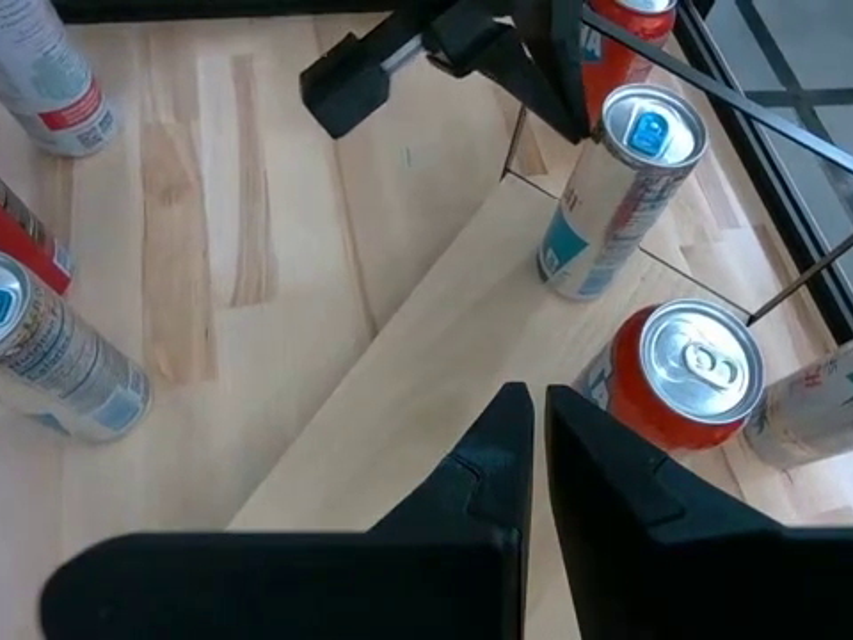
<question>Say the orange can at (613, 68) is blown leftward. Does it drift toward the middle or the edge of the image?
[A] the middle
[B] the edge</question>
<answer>[A]</answer>
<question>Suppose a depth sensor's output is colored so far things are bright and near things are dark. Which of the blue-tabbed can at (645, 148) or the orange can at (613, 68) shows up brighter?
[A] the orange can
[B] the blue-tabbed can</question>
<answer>[A]</answer>
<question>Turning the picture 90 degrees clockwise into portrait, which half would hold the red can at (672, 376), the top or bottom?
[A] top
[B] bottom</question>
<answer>[B]</answer>
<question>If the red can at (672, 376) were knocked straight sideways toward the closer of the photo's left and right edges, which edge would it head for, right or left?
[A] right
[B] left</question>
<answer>[A]</answer>
